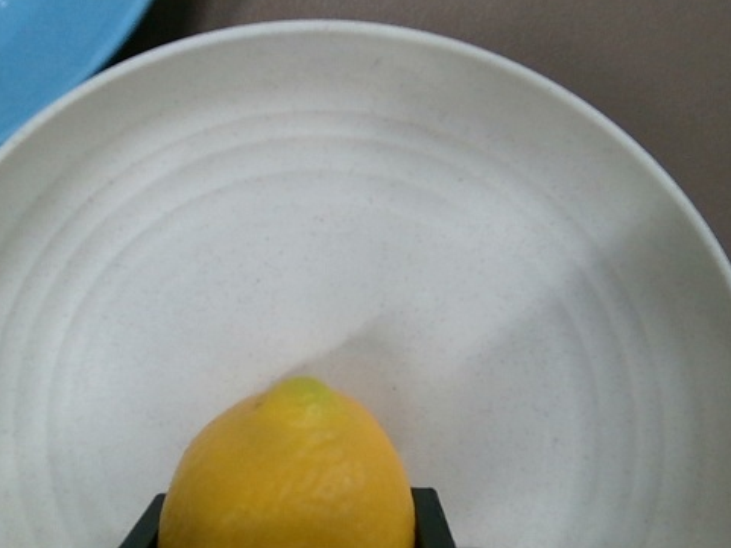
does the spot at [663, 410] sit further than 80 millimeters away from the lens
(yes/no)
yes

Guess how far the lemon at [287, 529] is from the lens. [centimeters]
It's roughly 11.2 centimeters from the lens.

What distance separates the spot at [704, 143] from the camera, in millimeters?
168 millimeters.

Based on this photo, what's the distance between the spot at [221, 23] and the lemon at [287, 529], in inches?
Approximately 5.1 inches.

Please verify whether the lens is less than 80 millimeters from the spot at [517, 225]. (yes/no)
no

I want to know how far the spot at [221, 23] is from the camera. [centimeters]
Around 16.0 centimeters.

